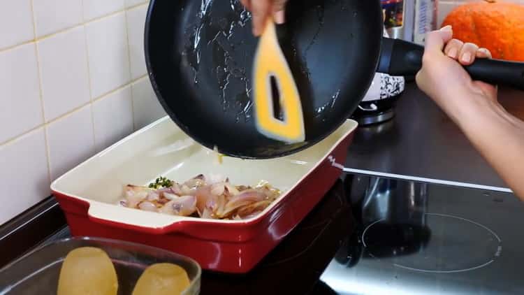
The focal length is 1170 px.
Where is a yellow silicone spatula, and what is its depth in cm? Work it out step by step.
Location: (285, 91)
Opposite edges: (267, 22), (285, 141)
Size in the image = √((285 − 267)² + (141 − 22)²) = 120 px
Real size ≈ 14.2 cm
Distance from the camera = focal length × real size ÷ size in the image = 1170 × 14.2 ÷ 120 = 138.4 cm
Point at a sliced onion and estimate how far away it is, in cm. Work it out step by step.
Location: (243, 200)
Opposite edges: (224, 208), (264, 193)
Size in the image = √((264 − 224)² + (208 − 193)²) = 43 px
Real size ≈ 4.9 cm
Distance from the camera = focal length × real size ÷ size in the image = 1170 × 4.9 ÷ 43 = 133.3 cm
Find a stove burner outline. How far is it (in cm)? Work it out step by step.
Location: (444, 272)
Opposite edges: (362, 242), (501, 248)
Size in the image = √((501 − 362)² + (248 − 242)²) = 139 px
Real size ≈ 16.4 cm
Distance from the camera = focal length × real size ÷ size in the image = 1170 × 16.4 ÷ 139 = 138.0 cm
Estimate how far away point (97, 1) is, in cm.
143.3
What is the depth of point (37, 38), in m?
1.337
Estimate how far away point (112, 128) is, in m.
1.502
